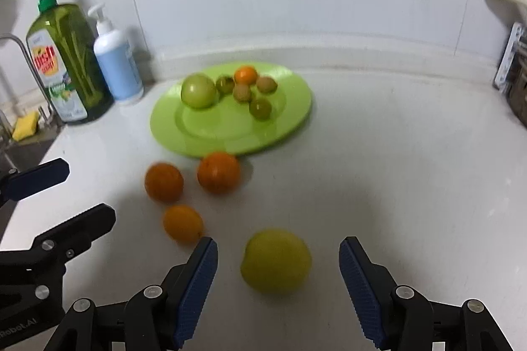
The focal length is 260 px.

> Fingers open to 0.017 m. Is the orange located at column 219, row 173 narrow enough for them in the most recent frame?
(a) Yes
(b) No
b
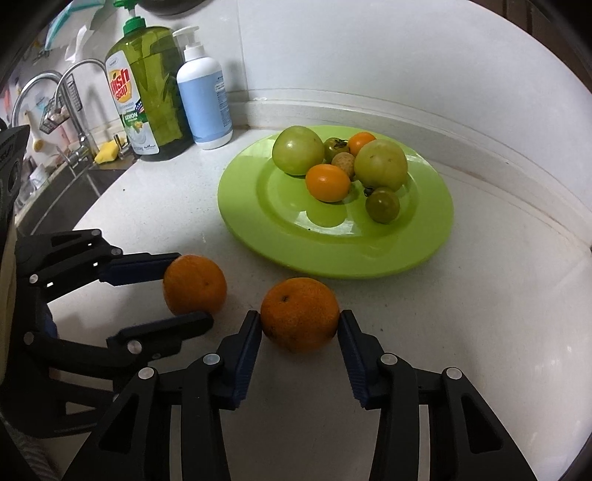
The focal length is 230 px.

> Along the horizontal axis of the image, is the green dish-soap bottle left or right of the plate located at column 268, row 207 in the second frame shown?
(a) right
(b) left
b
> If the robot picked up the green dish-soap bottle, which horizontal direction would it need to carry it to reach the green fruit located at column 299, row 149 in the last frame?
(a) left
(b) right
b
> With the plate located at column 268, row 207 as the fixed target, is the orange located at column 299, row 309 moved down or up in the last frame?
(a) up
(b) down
a
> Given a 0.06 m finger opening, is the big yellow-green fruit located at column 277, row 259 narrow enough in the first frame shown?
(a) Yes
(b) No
a
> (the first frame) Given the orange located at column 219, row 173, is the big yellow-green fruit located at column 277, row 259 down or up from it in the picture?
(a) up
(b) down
b
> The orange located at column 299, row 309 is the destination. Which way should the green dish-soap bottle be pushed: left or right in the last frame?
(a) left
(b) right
b
